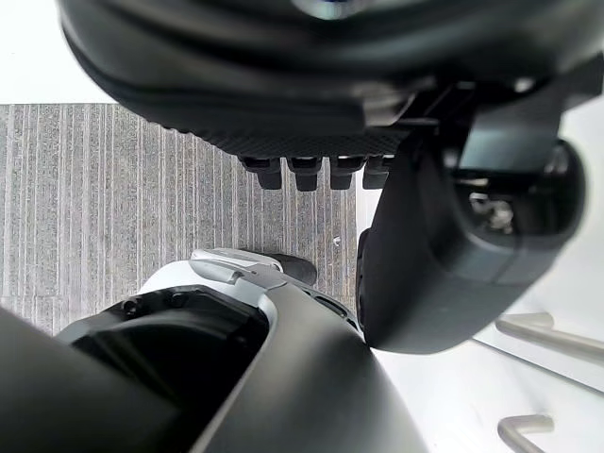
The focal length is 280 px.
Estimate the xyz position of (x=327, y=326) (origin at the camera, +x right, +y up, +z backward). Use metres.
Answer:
(0.004, -0.028, -0.094)

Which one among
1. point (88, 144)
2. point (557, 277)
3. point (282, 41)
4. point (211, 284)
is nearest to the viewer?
point (282, 41)

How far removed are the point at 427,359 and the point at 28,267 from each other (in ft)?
2.417

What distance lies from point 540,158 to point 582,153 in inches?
6.48

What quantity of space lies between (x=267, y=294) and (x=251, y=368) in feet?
0.127

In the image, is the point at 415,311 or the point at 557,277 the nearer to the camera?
the point at 415,311

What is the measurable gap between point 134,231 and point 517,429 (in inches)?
25.63

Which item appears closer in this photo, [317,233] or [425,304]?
[425,304]

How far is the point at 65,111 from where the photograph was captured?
56.5cm

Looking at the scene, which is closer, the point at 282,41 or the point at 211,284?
the point at 282,41

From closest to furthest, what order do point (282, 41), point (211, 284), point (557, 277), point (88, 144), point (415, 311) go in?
1. point (282, 41)
2. point (415, 311)
3. point (211, 284)
4. point (557, 277)
5. point (88, 144)

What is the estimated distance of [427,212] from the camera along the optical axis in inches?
2.01

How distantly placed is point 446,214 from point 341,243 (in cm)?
57.4

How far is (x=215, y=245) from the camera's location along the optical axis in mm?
592

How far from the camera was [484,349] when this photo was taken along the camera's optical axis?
0.736 feet

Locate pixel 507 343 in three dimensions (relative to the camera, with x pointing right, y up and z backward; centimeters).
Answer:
(13.7, -7.4, -20.1)

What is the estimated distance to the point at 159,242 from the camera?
58.1cm

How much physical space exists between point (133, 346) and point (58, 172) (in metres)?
0.712

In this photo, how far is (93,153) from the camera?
0.570m

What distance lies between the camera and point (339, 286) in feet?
2.027

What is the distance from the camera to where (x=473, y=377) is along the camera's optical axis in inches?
9.37

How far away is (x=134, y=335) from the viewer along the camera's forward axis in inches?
2.41

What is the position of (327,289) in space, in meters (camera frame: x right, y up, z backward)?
(0.029, -0.106, -0.615)
